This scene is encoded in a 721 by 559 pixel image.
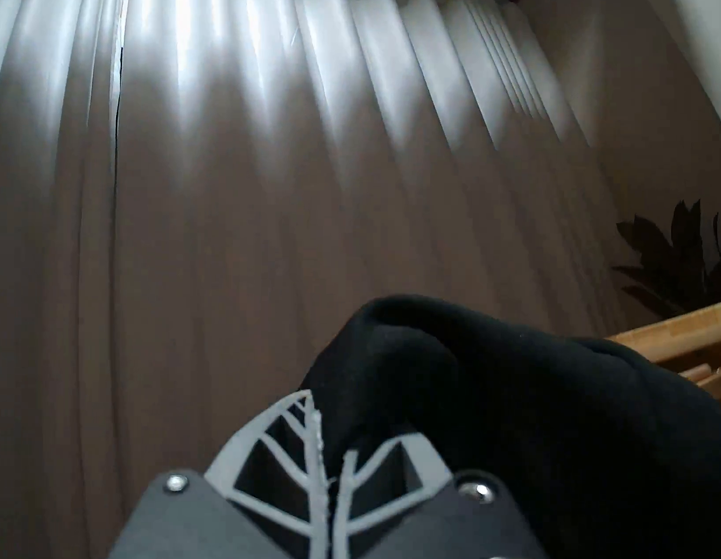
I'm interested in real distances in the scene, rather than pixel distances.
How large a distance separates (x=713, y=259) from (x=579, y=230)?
48.5 centimetres

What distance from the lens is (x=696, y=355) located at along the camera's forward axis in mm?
387

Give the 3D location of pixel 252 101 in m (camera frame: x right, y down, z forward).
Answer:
(-0.351, -0.587, 1.367)

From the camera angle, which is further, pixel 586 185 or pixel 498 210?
pixel 586 185

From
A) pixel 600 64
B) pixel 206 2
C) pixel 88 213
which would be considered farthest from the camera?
pixel 600 64

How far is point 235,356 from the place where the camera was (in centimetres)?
102.9

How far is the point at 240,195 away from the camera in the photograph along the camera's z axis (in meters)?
1.210

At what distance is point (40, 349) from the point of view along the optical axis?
84.2cm

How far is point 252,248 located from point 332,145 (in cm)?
49.9

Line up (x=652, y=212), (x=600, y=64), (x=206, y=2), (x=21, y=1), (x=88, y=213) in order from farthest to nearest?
(x=600, y=64), (x=652, y=212), (x=206, y=2), (x=21, y=1), (x=88, y=213)

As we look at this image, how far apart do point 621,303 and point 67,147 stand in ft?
6.137

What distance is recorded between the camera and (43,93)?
3.458 ft

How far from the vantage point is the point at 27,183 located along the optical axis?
0.951 m

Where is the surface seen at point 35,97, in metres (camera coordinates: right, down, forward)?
(-0.904, -0.513, 1.043)

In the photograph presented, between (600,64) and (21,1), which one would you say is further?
(600,64)

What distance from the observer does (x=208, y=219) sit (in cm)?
114.0

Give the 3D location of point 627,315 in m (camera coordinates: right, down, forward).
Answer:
(0.989, 0.133, 1.538)

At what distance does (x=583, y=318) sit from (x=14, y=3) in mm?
2201

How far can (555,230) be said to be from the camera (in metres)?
1.535

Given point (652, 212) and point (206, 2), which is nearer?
point (206, 2)

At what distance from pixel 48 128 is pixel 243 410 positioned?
2.987ft

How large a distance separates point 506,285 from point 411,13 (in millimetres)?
1355

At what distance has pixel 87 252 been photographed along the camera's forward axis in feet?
3.138
